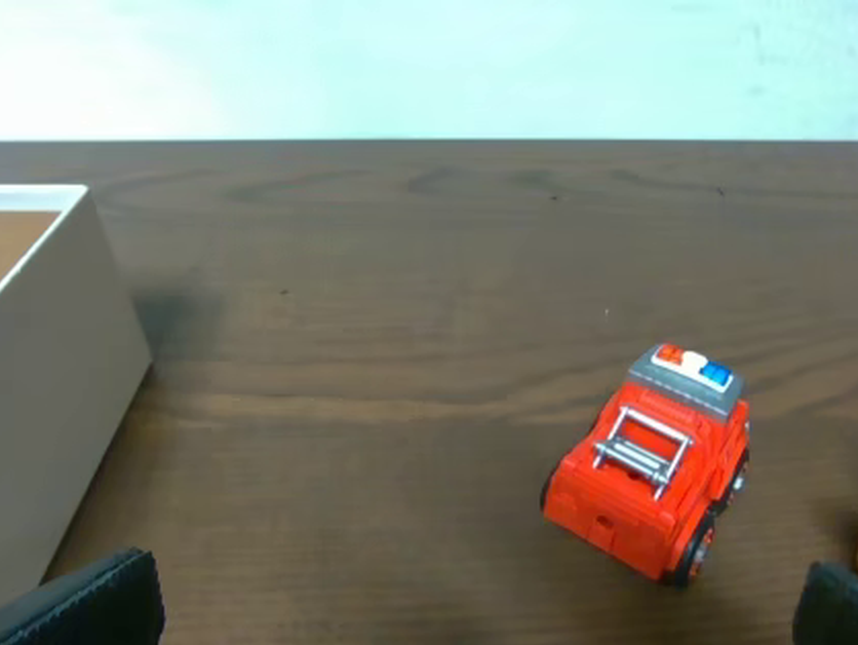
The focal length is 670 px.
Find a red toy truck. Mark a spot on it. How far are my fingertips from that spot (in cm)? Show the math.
Where the fingertips would meet: pixel (466, 611), depth ≈ 9.5 cm
Red toy truck: pixel (645, 481), depth ≈ 23.4 cm
Forward = object depth − fingertip depth = 23.4 − 9.5 = 13.9 cm
Right of the fingertips ≈ 6.3 cm
Down from the fingertips ≈ 0.6 cm
Straight-line distance = √(forward² + right² + down²) = √(13.9² + 6.3² + 0.6²) = 15.3 cm
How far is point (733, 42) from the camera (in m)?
0.55
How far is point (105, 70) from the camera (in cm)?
53.3
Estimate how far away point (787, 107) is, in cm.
58.9
